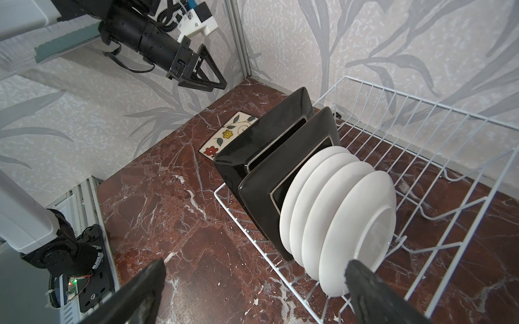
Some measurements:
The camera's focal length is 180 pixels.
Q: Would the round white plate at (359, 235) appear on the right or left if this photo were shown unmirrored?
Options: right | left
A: right
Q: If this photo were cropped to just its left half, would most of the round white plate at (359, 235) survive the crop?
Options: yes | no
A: no
